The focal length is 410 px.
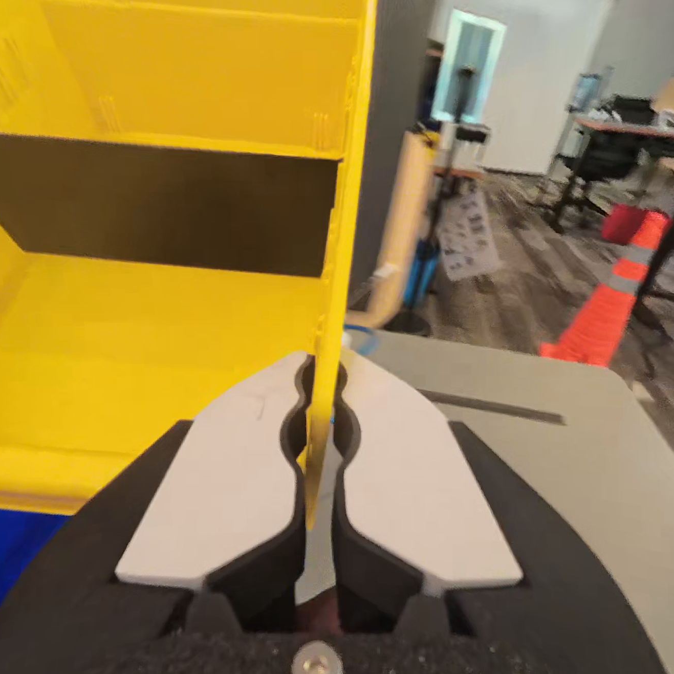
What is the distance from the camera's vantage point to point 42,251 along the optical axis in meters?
0.243

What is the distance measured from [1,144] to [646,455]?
69.0cm

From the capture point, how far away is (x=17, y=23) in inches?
9.84

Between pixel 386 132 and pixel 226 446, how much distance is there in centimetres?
50.7

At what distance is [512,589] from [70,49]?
36.4 cm

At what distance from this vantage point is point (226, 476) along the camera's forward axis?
7.7cm

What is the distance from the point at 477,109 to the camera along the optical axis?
5.584 feet

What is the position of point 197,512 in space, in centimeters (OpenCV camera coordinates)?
(-2.5, 3.1, 6.9)

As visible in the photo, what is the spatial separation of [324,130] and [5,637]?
1.010 feet

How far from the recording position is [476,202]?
2.311m

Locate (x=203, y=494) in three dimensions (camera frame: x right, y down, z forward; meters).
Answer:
(-0.025, 0.030, 0.073)

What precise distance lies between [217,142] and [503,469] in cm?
30.3

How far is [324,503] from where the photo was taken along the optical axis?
41.0 cm

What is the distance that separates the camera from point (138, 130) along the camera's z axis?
12.15 inches

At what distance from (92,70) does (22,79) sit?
46 millimetres

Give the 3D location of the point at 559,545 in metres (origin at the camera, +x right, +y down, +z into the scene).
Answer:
(0.037, 0.035, 0.066)

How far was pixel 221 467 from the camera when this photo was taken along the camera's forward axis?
7.9cm

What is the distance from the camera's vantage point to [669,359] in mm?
2177
